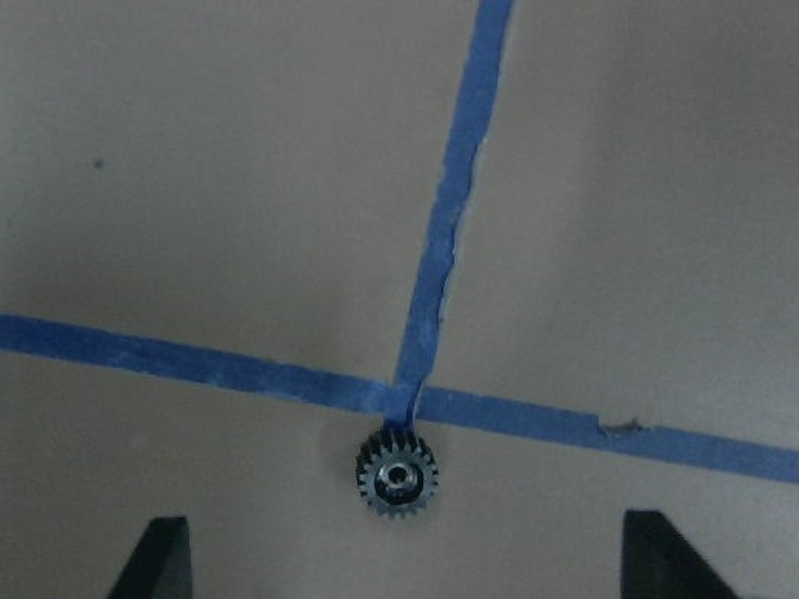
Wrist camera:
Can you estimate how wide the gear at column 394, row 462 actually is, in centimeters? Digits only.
2.1
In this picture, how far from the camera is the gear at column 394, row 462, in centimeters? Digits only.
19.1
